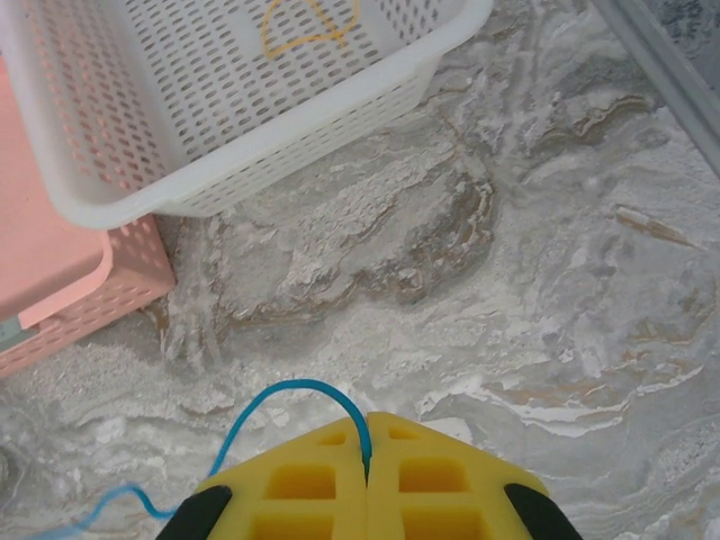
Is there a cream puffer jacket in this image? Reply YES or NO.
NO
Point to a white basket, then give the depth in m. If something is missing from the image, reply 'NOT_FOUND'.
<281, 124>, 0.220 m
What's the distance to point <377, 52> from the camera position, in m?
0.338 m from the camera.
